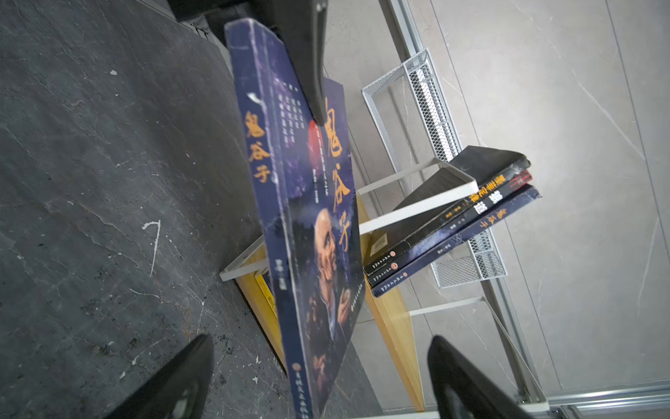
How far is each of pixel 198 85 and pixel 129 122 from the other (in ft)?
0.668

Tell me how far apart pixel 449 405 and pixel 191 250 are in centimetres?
34.5

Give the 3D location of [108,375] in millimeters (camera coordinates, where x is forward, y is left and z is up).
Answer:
(206, 206, -142)

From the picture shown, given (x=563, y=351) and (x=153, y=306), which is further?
(x=563, y=351)

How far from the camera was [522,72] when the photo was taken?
1.690ft

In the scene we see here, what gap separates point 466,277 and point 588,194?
310 millimetres

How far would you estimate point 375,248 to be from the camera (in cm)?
33.8

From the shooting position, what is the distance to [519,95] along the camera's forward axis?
0.526 meters

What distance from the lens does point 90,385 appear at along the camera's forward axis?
0.635 ft

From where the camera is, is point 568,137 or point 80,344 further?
point 568,137

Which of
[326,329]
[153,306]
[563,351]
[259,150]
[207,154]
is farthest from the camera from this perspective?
[563,351]

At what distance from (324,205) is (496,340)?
2.428 feet

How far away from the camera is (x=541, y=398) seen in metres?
0.651

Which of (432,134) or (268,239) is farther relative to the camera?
(432,134)

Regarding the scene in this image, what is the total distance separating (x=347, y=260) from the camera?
0.221 metres

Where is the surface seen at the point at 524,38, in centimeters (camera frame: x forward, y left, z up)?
(50.1, -37.5, 31.8)

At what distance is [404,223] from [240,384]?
0.309 m

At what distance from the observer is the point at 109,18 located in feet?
1.086

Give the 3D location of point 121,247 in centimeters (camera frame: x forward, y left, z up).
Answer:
(24.9, 23.4, -3.9)

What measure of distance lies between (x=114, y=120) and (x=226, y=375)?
1.122 ft

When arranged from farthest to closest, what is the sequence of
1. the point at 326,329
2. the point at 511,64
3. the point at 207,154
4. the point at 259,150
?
the point at 511,64 → the point at 207,154 → the point at 326,329 → the point at 259,150

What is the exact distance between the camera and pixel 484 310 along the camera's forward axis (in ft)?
2.151

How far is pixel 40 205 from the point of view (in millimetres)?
201
